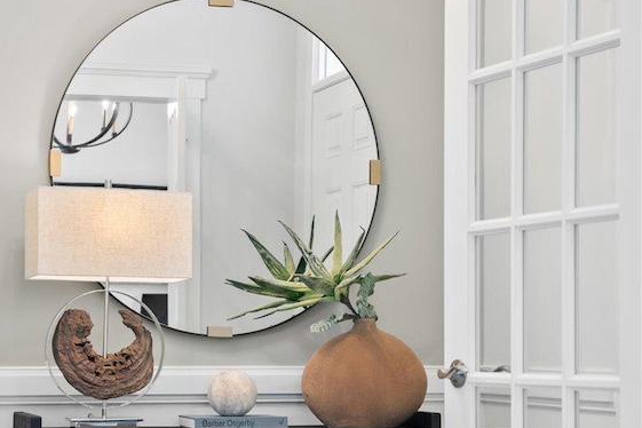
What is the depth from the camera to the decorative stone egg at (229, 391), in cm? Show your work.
Opposite edges: (207, 393), (257, 393)
Real size across the view ≈ 15.2 cm
Size in the image = 257 - 207 = 50 px
Focal length ≈ 1260 px
Depth = focal length × real size / size in the image = 1260 × 15.2 / 50 = 383.0 cm
